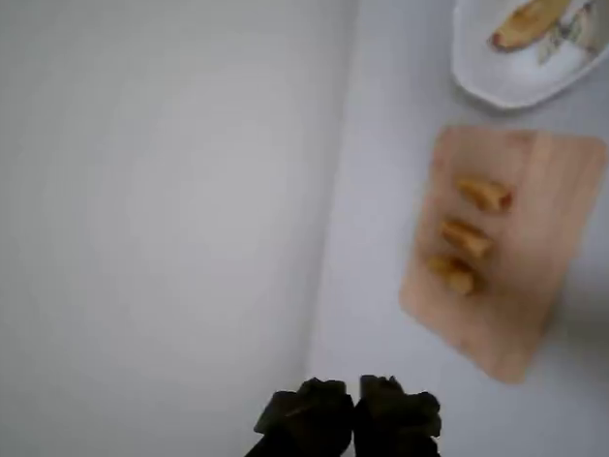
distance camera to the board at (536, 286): 28.4 cm
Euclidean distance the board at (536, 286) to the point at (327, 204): 30.9 cm
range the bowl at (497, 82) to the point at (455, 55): 4.9 cm
